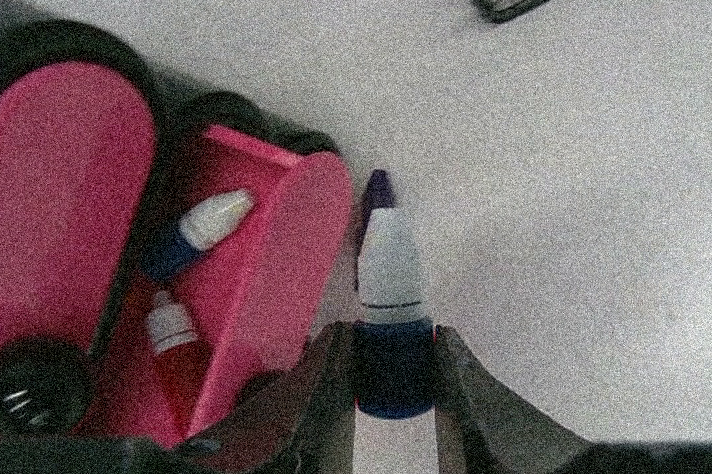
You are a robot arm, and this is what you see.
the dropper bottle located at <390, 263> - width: 1.5cm
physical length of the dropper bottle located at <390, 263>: 5.2cm
